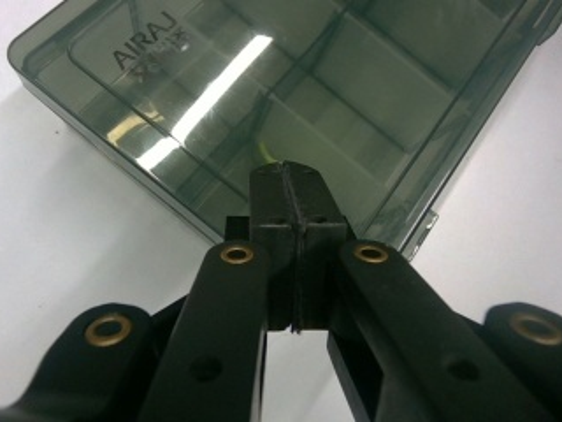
Which is farther away in this picture, point x=404, y=373 or point x=352, y=396?

point x=352, y=396

how far away is point x=475, y=287 from the camera in this shot

approx. 18.3 cm

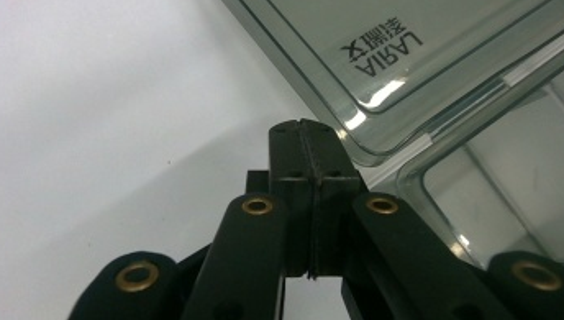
Which is farther away in this picture, point x=368, y=315 or point x=199, y=79?

point x=199, y=79

how far away is point x=7, y=135 from the camera in this shot

approx. 11.6 cm

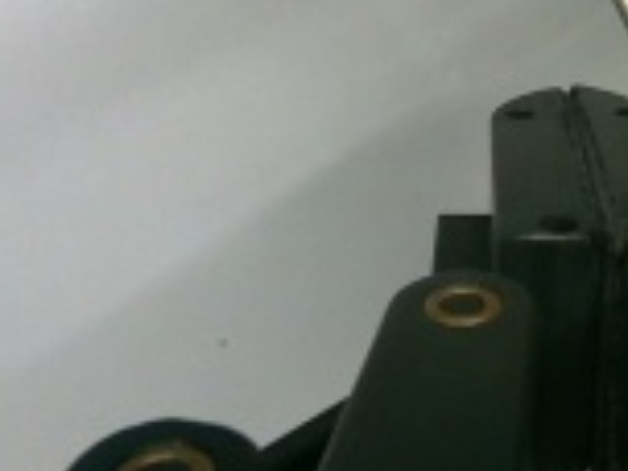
Which is farther away in this picture, point x=592, y=80 or point x=423, y=427?

point x=592, y=80

how far away is point x=386, y=200 from the camera in this shot

approx. 12.4 cm

